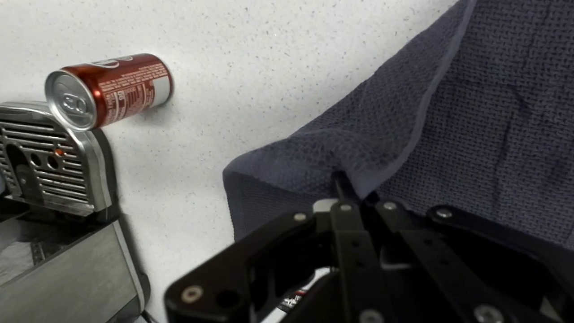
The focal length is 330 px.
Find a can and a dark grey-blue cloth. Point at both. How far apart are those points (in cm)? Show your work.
Can: at (100, 91), depth ≈ 27.4 cm
Dark grey-blue cloth: at (449, 133), depth ≈ 28.0 cm
Offset in the image plane ≈ 29.7 cm
Depth offset = 28.0 - 27.4 = 0.6 cm
Total distance = √(offset in the image plane² + depth offset²) = √(29.7² + 0.6²) = 29.7 cm
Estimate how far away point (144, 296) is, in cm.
51.6
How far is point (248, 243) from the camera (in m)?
0.105
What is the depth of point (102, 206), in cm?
43.3
